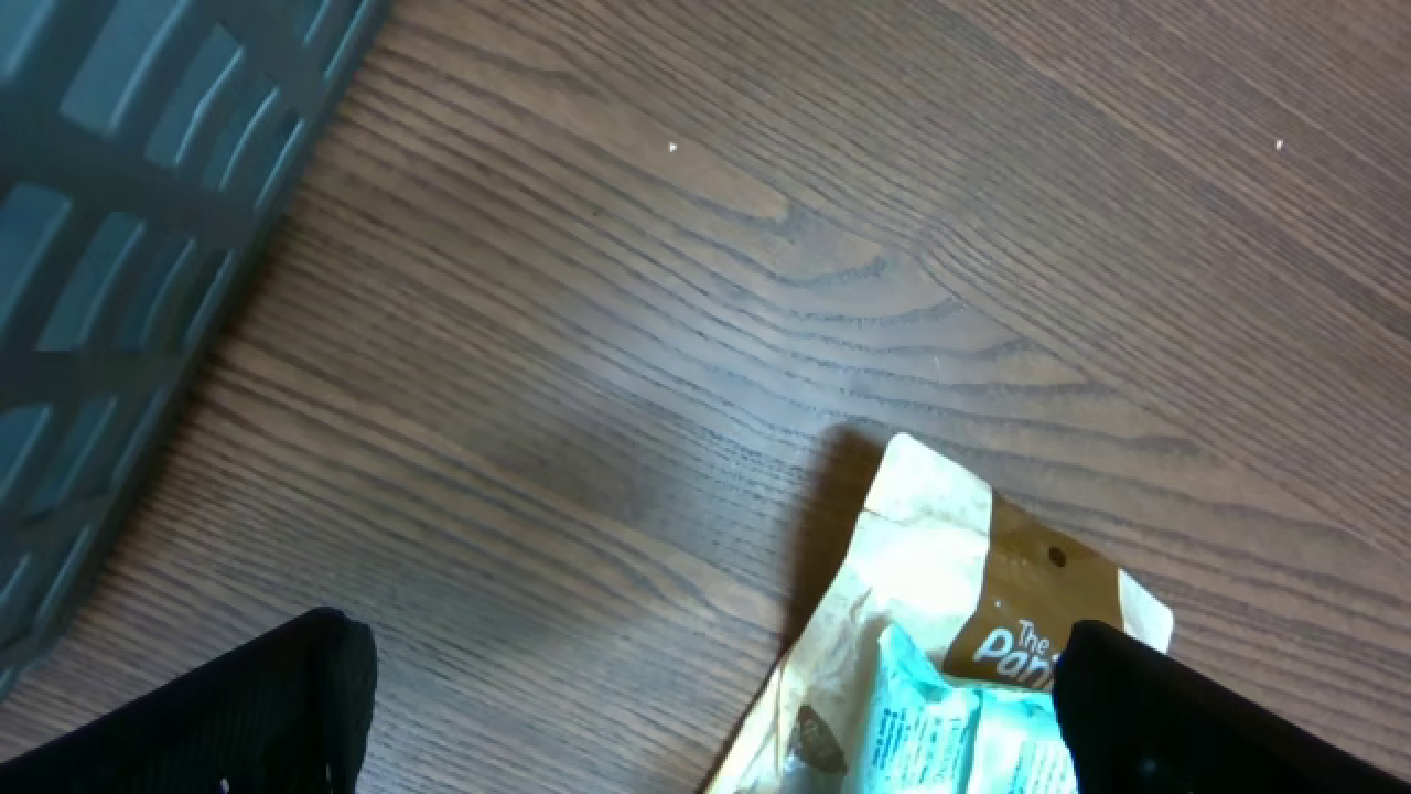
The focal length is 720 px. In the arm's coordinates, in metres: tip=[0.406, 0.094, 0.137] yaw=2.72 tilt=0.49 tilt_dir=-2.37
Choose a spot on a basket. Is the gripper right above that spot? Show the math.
Basket: pixel (111, 199)
Going straight down, the gripper lands at: (621, 496)
Gap right in the picture ≈ -0.091 m
Gap up in the picture ≈ 0.066 m
Picture right, in the arm's axes = (cos(yaw), sin(yaw)) = (cos(2.72), sin(2.72)) = (-0.912, 0.409)
Picture up, in the arm's axes = (-sin(yaw), cos(yaw)) = (-0.409, -0.912)
Move = gap right * picture right + gap up * picture up = -0.091 * (-0.912, 0.409) + 0.066 * (-0.409, -0.912) = (0.056, -0.097) m
New position = tip + move = (0.406, 0.094) + (0.056, -0.097) = (0.462, -0.003) m
Length of the move = sqrt(0.056^2 + (-0.097)^2) = 0.112 m
Lined up (within 0.02 m)? 0.112 >= 0.02, so no
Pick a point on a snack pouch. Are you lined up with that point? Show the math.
Snack pouch: pixel (968, 585)
Going straight down, the gripper lands at: (621, 496)
Gap right in the picture ≈ 0.103 m
Gap up in the picture ≈ -0.024 m
Picture right, in the arm's axes = (cos(yaw), sin(yaw)) = (cos(2.72), sin(2.72)) = (-0.912, 0.409)
Picture up, in the arm's axes = (-sin(yaw), cos(yaw)) = (-0.409, -0.912)
Move = gap right * picture right + gap up * picture up = 0.103 * (-0.912, 0.409) + (-0.024) * (-0.409, -0.912) = (-0.084, 0.064) m
New position = tip + move = (0.406, 0.094) + (-0.084, 0.064) = (0.322, 0.158) m
Length of the move = sqrt((-0.084)^2 + 0.064^2) = 0.106 m
Lined up (within 0.02 m)? 0.106 >= 0.02, so no
